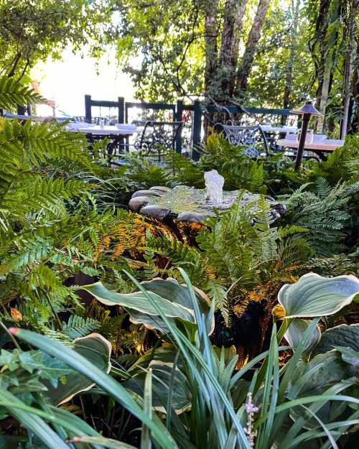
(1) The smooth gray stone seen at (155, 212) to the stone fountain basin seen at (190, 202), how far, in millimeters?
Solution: 287 millimeters
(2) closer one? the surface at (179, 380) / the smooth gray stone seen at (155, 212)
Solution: the surface at (179, 380)
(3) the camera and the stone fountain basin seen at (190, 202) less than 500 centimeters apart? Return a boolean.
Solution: true
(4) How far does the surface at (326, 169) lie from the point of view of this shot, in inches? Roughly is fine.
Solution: 135 inches
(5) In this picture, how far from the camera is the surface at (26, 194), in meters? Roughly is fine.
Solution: 1.72 meters
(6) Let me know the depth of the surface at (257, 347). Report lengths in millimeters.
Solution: 2259 millimeters
